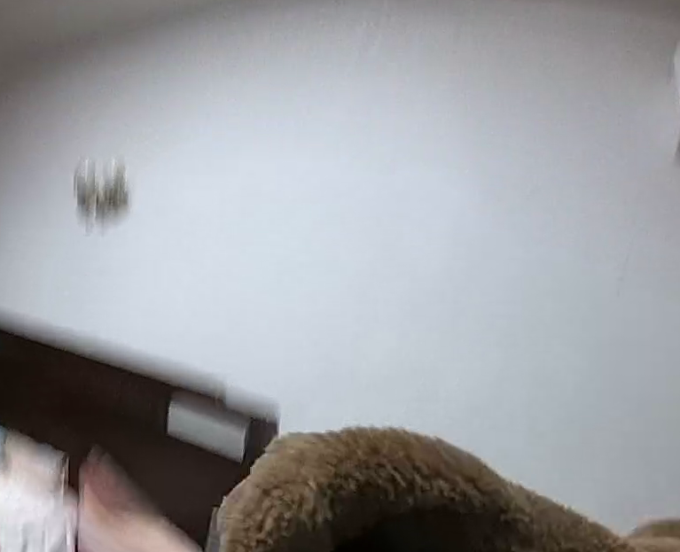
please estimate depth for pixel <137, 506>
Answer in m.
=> Pixel <137, 506> sits about 1.34 m away.
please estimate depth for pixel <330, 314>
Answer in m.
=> Pixel <330, 314> sits about 1.51 m away.
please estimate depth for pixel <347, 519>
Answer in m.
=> Pixel <347, 519> sits about 0.08 m away.
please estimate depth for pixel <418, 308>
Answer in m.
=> Pixel <418, 308> sits about 1.43 m away.
